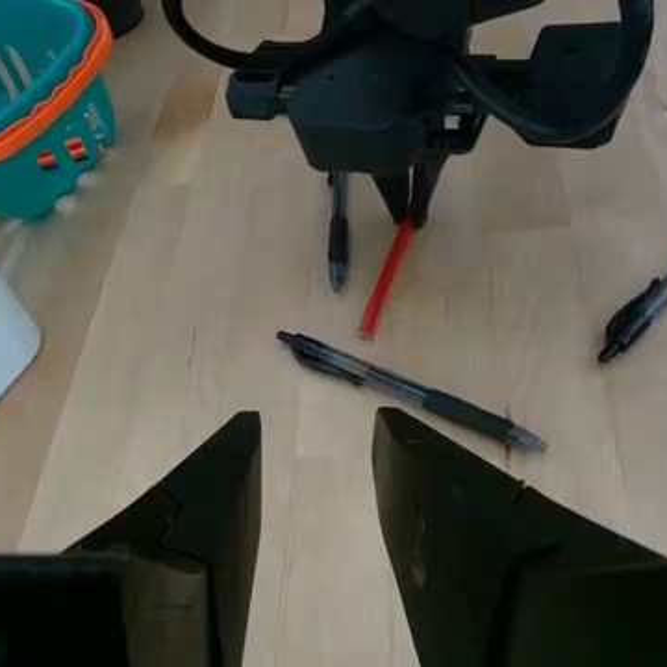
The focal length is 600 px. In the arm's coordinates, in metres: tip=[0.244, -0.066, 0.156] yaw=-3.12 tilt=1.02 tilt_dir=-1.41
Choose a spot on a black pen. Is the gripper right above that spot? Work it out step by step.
Black pen: at (638, 314)
Going straight down, the gripper lands at: (370, 639)
Offset right in the image ≈ 0.141 m
Offset up in the image ≈ 0.127 m
Image right, in the arm's axes = (cos(yaw), sin(yaw)) = (cos(-3.12), sin(-3.12)) = (-1.000, -0.022)
Image up, in the arm's axes = (-sin(yaw), cos(yaw)) = (0.022, -1.000)
Move = offset right · image right + offset up · image up = 0.141 · (-1.000, -0.022) + 0.127 · (0.022, -1.000) = (-0.138, -0.130) m
Target = tip + move = (0.244, -0.066) + (-0.138, -0.130) = (0.106, -0.196) m
Distance to move = √((-0.138)² + (-0.130)²) = 0.190 m
Lined up (within 0.02 m)? 0.190 ≥ 0.02, so no
